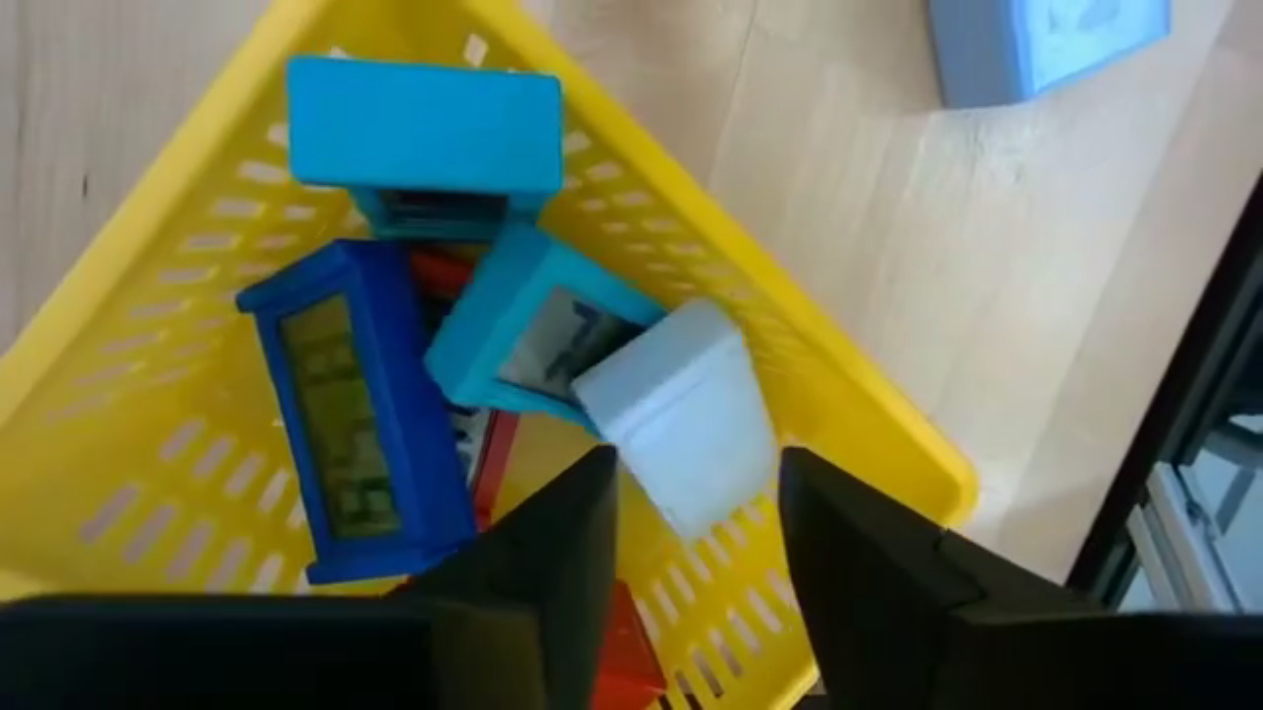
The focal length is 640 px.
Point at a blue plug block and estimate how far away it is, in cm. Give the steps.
Location: (427, 137)
Endpoints: (290, 143), (563, 161)
Span in pixels = √((563 - 290)² + (161 - 143)²) = 274 px
True span ≈ 3.3 cm
Depth = focal length · true span / span in pixels = 640 · 3.3 / 274 = 7.7 cm
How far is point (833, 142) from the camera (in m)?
0.172
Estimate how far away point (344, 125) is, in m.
0.076
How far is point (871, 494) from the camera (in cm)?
8.6
